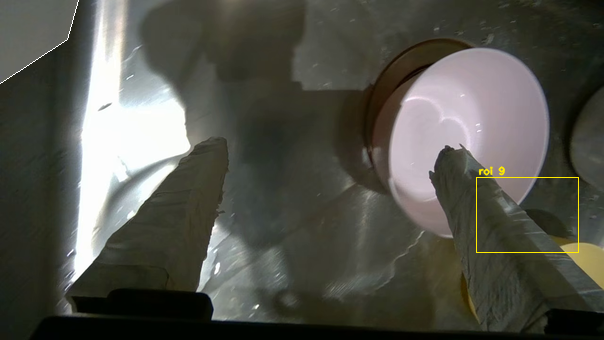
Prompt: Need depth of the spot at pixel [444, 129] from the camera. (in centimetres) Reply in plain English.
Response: Its depth is about 24.3 centimeters.

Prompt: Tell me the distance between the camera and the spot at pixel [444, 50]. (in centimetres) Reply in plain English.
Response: 22.9 centimeters.

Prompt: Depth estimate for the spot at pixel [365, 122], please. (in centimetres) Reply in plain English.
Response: Depth: 22.9 centimeters.

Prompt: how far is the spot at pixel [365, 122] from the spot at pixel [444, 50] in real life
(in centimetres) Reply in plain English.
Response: Straight line: 8.2 centimeters.

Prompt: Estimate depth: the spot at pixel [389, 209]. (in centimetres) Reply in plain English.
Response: It's about 24.4 centimeters away.

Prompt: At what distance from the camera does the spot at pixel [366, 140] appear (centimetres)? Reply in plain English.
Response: 23.2 centimeters.

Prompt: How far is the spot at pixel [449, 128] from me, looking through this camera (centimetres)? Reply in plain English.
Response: It's about 24.3 centimeters away.

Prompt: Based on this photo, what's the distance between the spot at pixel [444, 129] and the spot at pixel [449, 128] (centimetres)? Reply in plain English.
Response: Roughly 0.5 centimeters.

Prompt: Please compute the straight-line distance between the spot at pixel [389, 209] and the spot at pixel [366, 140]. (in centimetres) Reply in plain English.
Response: Straight line: 5.9 centimeters.

